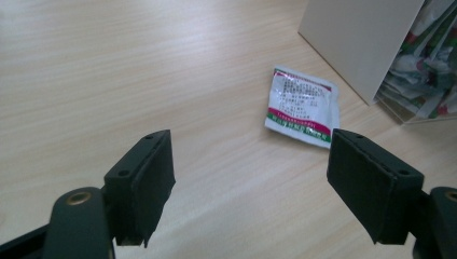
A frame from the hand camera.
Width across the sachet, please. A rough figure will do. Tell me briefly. Close to 7cm.
